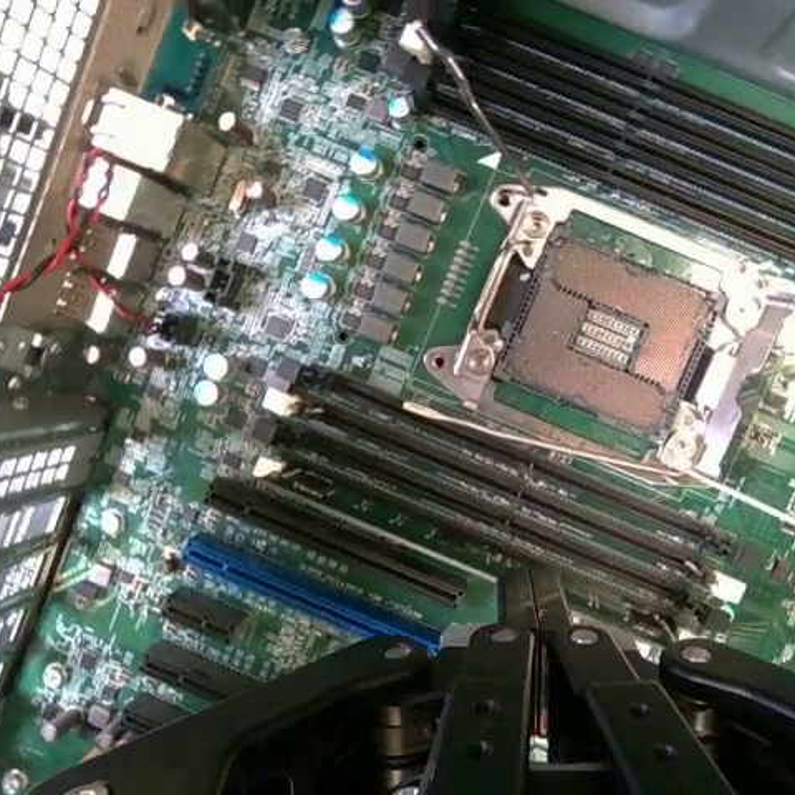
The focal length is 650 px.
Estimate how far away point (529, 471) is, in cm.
20.9
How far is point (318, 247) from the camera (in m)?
0.205
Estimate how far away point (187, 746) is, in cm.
7.9
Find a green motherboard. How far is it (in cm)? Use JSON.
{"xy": [300, 217], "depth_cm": 21.3}
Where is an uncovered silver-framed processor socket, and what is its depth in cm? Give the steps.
Position in the image: (605, 332)
Endpoints: (672, 468), (751, 260)
Apparent size = sqrt((751 - 672)^2 + (468 - 260)^2) = 222 px
Real size ≈ 7.0 cm
Depth = focal length * real size / apparent size = 650 * 7.0 / 222 = 20.5 cm
